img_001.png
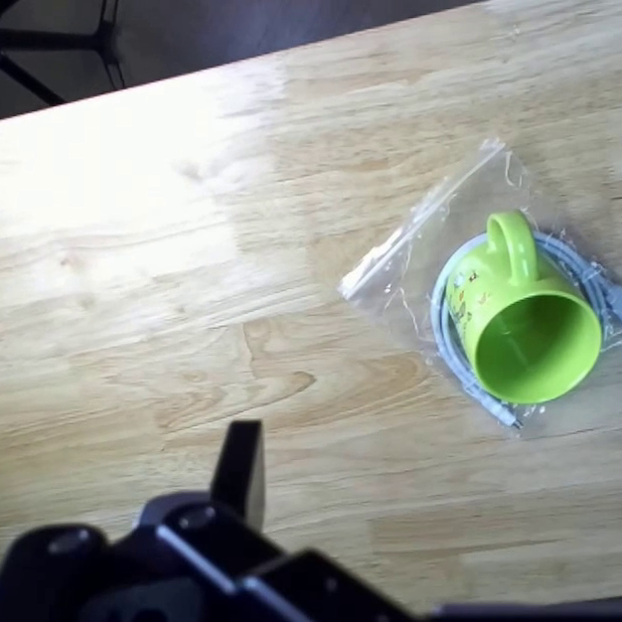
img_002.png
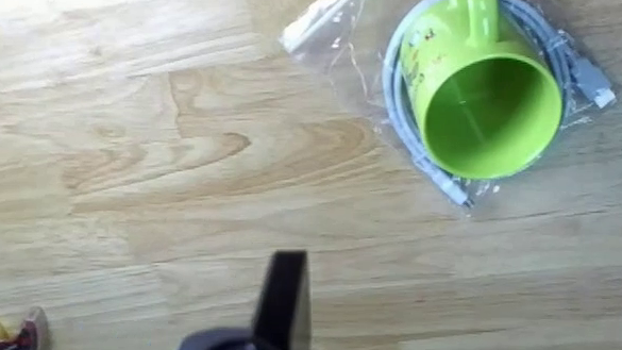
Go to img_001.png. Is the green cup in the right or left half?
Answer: right
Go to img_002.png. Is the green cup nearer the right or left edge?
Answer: right
